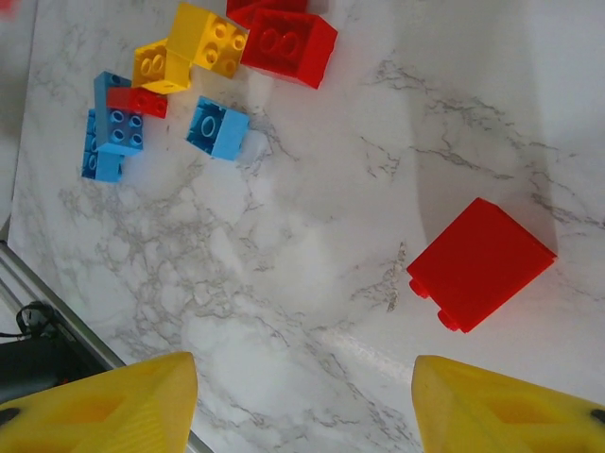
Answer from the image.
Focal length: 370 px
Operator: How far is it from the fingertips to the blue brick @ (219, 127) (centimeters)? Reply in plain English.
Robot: The distance separating the blue brick @ (219, 127) from the fingertips is 18.1 centimeters.
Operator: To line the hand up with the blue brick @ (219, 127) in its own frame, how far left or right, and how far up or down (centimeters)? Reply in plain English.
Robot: Aligning the claw with the blue brick @ (219, 127) in the gripper frame takes 5.5 centimeters left and 3.2 centimeters up.
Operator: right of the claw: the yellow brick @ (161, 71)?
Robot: No
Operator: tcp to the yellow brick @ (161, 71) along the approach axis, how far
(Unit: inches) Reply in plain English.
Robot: Looking down the gripper's axis, the fingertips are behind the yellow brick @ (161, 71) by 8.9 inches.
